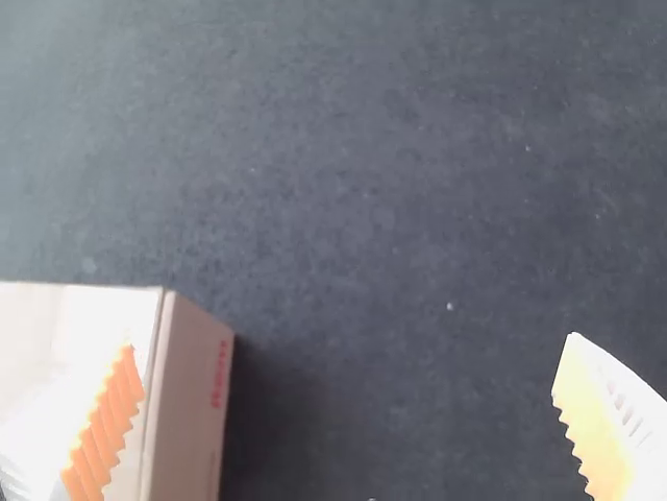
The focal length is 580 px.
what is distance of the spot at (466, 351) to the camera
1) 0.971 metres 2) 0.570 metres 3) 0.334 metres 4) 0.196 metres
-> 3) 0.334 metres
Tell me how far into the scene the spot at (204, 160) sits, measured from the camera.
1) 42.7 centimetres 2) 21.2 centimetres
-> 1) 42.7 centimetres
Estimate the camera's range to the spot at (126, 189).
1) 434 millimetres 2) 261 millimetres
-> 1) 434 millimetres
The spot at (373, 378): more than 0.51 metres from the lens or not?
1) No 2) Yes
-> 1) No
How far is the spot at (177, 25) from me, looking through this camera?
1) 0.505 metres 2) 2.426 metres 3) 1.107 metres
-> 1) 0.505 metres
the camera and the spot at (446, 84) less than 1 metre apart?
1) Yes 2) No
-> 1) Yes
